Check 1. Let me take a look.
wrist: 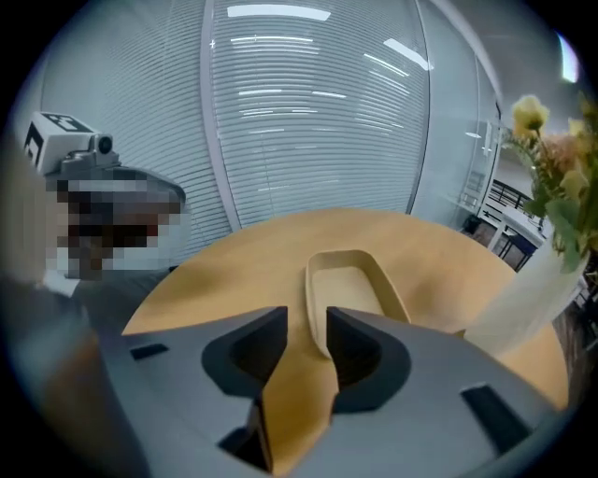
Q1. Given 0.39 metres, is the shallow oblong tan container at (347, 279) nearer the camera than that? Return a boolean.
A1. True

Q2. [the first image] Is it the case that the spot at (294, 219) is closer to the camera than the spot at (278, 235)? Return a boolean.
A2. False

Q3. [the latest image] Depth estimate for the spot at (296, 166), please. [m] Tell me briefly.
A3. Looks like 0.529 metres.

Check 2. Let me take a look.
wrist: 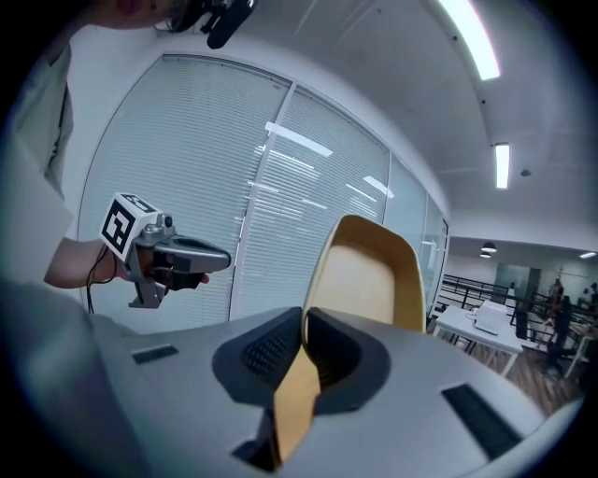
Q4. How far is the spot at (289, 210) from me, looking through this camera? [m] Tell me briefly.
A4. 0.829 metres from the camera.

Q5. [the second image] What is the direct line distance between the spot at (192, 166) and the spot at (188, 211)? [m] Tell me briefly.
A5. Somewhere around 0.240 metres.

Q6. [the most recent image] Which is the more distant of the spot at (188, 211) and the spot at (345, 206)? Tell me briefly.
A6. The spot at (345, 206) is the more distant one.

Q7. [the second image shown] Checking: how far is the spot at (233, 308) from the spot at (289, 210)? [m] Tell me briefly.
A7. About 0.668 metres, straight-line.

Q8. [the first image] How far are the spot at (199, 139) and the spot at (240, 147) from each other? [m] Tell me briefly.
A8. I'd say 0.151 metres.

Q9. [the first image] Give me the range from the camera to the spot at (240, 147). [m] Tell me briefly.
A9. 0.427 metres.

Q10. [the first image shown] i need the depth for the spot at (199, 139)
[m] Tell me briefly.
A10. It's 0.370 metres away.

